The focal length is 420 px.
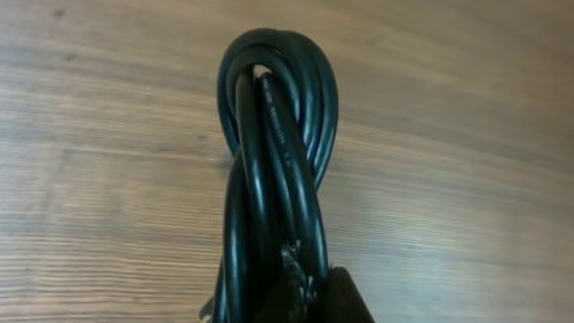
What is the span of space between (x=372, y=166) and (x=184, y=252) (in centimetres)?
15.5

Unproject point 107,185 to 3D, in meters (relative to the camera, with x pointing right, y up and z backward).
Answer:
(-0.110, -0.014, -0.268)

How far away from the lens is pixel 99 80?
273 mm

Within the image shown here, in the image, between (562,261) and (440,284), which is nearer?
(440,284)

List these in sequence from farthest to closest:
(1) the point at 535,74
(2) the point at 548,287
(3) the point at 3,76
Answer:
(1) the point at 535,74 → (2) the point at 548,287 → (3) the point at 3,76

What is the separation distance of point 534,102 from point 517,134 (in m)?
0.046

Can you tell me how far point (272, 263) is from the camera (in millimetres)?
100

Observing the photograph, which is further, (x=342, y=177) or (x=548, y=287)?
(x=548, y=287)

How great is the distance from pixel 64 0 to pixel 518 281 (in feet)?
1.391

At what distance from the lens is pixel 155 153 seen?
0.280 metres

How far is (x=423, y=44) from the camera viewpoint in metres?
0.368

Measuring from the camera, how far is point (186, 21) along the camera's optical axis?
29.6 centimetres

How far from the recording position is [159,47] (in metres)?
0.288

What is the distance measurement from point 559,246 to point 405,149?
0.655 feet

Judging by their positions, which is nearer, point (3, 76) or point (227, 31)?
point (3, 76)

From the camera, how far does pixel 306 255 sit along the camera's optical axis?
0.305 feet

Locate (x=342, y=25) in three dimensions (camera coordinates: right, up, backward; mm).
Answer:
(46, 112, -341)

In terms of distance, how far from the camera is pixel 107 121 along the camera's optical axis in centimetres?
27.2

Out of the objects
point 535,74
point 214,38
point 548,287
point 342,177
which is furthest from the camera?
point 535,74

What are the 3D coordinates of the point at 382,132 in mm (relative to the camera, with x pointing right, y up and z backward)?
(79, 24, -342)

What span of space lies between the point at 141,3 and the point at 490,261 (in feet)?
1.147

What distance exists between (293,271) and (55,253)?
216 millimetres

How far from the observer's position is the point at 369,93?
13.46 inches
